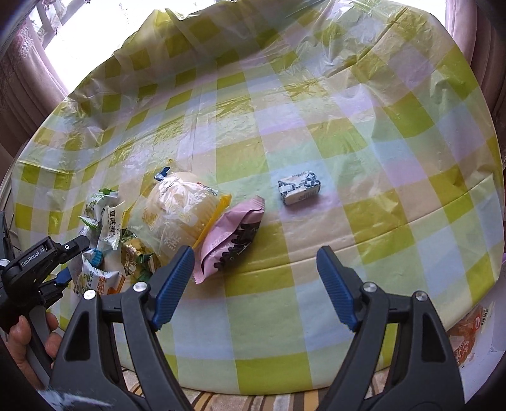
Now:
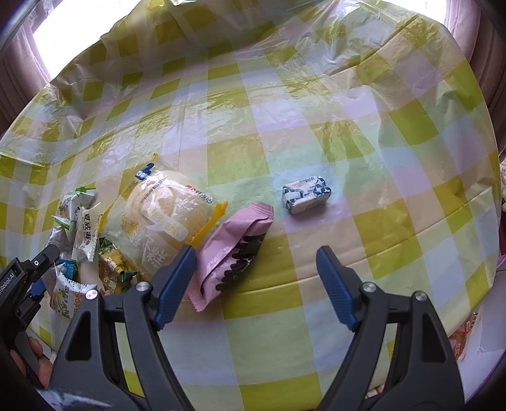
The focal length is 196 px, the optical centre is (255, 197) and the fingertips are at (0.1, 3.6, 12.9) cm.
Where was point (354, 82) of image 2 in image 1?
[351, 82]
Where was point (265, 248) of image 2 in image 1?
[262, 234]
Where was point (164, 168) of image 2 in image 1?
[179, 170]
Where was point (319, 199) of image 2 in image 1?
[310, 191]
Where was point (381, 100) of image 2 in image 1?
[377, 96]
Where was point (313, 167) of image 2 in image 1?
[307, 163]
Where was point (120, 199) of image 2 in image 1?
[141, 197]
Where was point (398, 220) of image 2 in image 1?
[389, 209]
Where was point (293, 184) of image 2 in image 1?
[286, 179]
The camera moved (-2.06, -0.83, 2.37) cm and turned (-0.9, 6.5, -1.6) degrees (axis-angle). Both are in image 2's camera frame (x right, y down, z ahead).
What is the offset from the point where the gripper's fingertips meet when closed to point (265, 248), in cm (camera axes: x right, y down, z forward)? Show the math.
In image 1: (262, 234)
Lens distortion: small
Corrected for the turn = (262, 234) rotated by (0.9, -6.5, 1.6) degrees = (239, 231)
Disparity in x = 239 − 265 = -26 px
Pixels from centre = 239 − 255 = -16 px
Depth = (focal length × move right − pixels from centre × move ahead) ÷ disparity = (196 × (-2.06) − (-16) × 2.37) ÷ (-26) = (-403.76 − (-37.92)) ÷ (-26) = -365.84 ÷ (-26) = 14.1 cm
Right of the camera = (x − centre x) × depth ÷ focal length = (265 − 255) × 14.1 ÷ 196 = 0.7 cm
Down from the camera = (y − centre y) × depth ÷ focal length = (248 − 197) × 14.1 ÷ 196 = 3.7 cm
From the fingertips = (right, down, depth) − fingertips = (0.7, 3.7, 14.1) − (0.1, 3.6, 12.9) = (0.6, 0.1, 1.2) cm
If I closed now, would that point be between the fingertips? maybe
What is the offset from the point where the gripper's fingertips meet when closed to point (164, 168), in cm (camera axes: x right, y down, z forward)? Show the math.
In image 1: (179, 170)
Lens distortion: too large to triangulate
Estimated depth ≈ 14.8 cm
Right of the camera ≈ -7.5 cm
Down from the camera ≈ -2.4 cm
From the fingertips = (right, down, depth) − fingertips = (-7.5, -2.4, 14.8) − (0.1, 3.6, 12.9) = (-7.6, -6.0, 1.9) cm
If I closed now, would that point be between the fingertips? no
